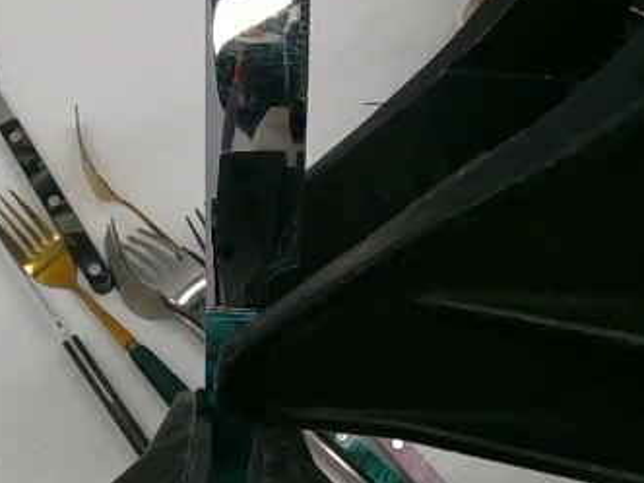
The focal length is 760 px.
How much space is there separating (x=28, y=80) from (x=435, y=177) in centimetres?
35.7

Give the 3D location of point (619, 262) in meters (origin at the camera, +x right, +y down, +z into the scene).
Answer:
(0.043, 0.003, 0.114)

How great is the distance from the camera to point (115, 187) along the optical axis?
417 mm

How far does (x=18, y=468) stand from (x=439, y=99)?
0.945ft

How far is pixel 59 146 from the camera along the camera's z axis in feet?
1.39

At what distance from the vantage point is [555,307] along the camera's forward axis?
11.4 cm

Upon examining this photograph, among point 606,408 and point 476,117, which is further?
point 476,117

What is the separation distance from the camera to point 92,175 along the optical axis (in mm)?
417

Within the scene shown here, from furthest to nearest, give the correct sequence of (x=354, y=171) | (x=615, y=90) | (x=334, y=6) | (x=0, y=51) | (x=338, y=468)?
(x=334, y=6), (x=0, y=51), (x=338, y=468), (x=354, y=171), (x=615, y=90)

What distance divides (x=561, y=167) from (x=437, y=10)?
421 millimetres

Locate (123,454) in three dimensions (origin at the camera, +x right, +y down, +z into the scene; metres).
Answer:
(-0.096, 0.102, 0.351)

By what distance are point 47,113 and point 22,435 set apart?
0.19 meters

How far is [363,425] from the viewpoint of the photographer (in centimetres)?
12.1

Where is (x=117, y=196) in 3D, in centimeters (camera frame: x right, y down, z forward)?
(-11.1, -2.4, 41.0)

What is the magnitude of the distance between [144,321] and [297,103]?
0.28 metres

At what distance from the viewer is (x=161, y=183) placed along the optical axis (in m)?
0.42

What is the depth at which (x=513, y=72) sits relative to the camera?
0.15 meters

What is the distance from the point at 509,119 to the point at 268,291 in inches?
2.29

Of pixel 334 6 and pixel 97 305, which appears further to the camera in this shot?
pixel 334 6

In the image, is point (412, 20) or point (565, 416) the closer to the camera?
point (565, 416)

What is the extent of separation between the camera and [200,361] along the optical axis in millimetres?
377

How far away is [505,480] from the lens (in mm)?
369

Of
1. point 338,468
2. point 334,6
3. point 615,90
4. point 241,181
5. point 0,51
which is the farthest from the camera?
point 334,6
